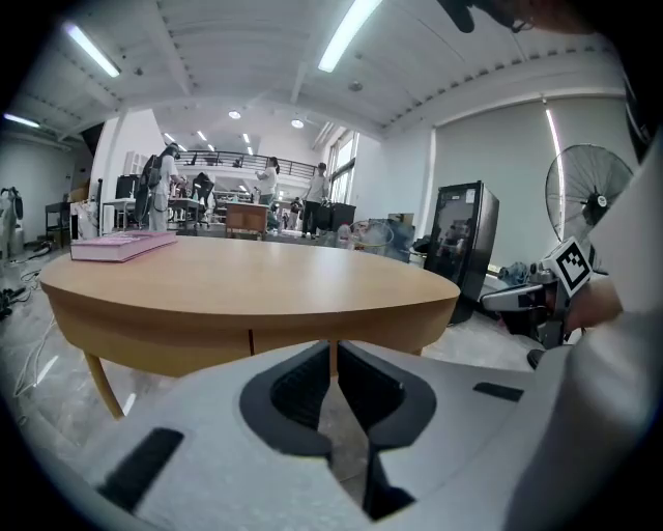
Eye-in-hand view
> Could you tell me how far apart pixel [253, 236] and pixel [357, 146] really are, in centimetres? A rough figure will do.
383 centimetres
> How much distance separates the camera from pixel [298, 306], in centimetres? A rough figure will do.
15 centimetres
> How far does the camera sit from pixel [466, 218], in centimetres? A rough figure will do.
87 centimetres
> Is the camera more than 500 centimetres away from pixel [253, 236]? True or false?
false
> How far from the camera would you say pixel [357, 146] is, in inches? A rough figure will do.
150 inches
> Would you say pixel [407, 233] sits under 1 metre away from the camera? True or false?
false
